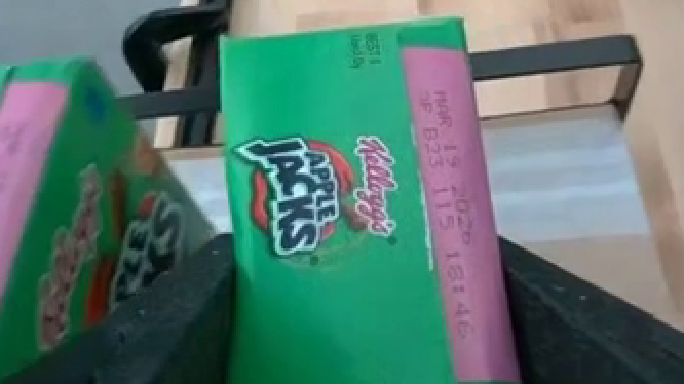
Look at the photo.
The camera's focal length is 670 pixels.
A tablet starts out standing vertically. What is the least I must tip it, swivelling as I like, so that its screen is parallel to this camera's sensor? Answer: 60 deg
